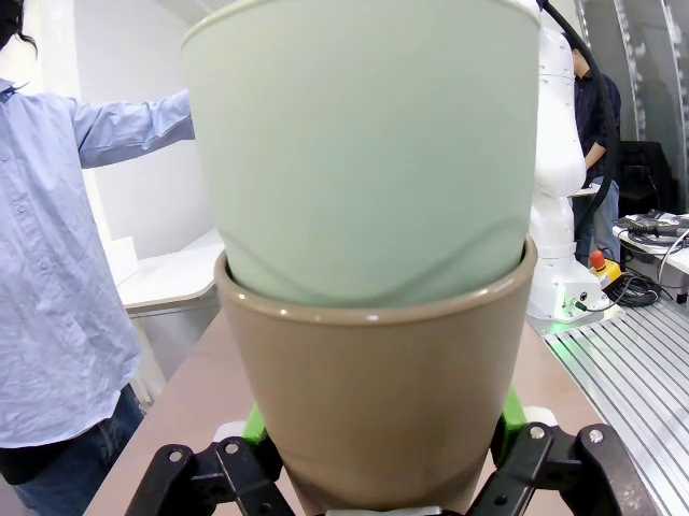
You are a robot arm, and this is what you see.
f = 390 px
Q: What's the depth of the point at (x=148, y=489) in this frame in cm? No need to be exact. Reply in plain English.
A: Roughly 8cm from the viewpoint.
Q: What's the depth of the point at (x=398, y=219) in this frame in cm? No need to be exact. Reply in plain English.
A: Roughly 6cm from the viewpoint.
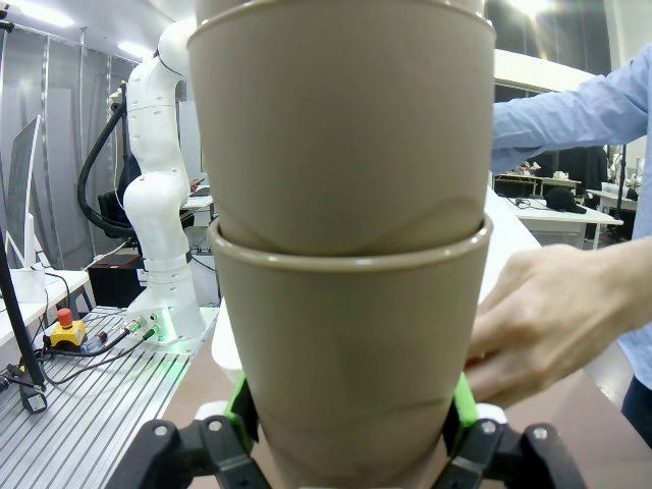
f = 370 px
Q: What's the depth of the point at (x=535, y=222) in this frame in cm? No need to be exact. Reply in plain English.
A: Roughly 162cm from the viewpoint.
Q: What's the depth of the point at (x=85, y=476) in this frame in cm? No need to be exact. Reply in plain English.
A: Roughly 40cm from the viewpoint.
